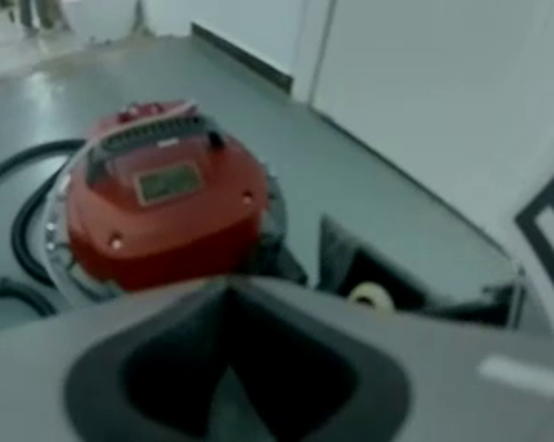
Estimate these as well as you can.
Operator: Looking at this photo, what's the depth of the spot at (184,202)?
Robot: About 23.7 centimeters.
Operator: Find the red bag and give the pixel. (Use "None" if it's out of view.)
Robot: None
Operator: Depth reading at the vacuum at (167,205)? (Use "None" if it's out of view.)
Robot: 23.2 centimeters, roughly.
